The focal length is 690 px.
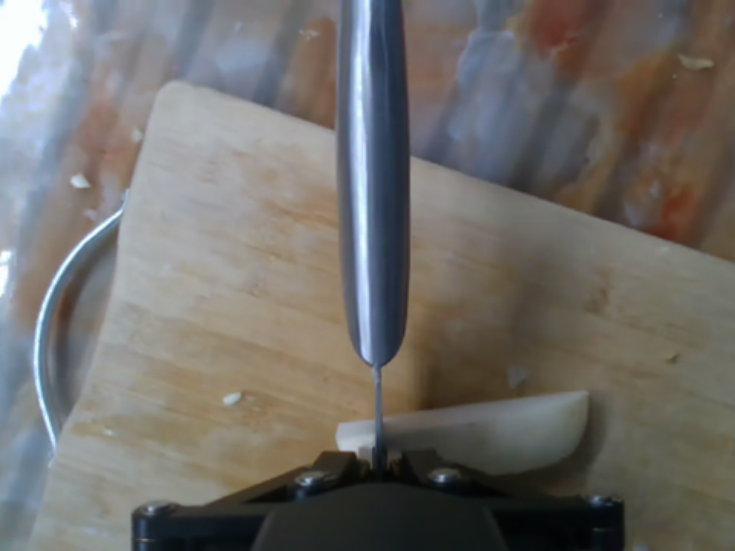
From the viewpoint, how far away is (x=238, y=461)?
12.06 inches

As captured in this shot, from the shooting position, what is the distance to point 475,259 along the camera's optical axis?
0.290m

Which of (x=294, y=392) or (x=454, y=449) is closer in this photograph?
(x=454, y=449)

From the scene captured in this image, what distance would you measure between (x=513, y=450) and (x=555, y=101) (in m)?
0.152

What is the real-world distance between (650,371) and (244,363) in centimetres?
17.3

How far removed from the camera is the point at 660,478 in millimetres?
294

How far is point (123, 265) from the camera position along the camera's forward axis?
300 millimetres

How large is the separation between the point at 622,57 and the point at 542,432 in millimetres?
166

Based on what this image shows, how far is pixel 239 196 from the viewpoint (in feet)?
0.962

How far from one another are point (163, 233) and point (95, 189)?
44 mm

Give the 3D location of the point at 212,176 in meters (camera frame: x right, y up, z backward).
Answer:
(-0.065, 0.042, -0.293)

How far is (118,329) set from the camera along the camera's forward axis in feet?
0.995

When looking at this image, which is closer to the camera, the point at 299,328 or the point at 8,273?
the point at 299,328

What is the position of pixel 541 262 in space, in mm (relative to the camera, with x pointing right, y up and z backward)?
(73, 5, -288)

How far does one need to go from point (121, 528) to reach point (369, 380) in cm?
13.0

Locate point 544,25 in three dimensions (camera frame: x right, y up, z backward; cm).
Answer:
(7.6, 10.8, -29.5)

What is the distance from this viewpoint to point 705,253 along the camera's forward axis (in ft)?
0.931

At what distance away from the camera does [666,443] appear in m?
0.292

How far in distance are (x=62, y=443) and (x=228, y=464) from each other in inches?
2.93

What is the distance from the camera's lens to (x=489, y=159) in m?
0.302

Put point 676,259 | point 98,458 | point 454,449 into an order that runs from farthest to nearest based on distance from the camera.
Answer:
point 98,458 → point 676,259 → point 454,449

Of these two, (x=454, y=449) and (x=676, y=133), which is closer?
(x=454, y=449)

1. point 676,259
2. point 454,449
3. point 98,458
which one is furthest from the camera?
point 98,458
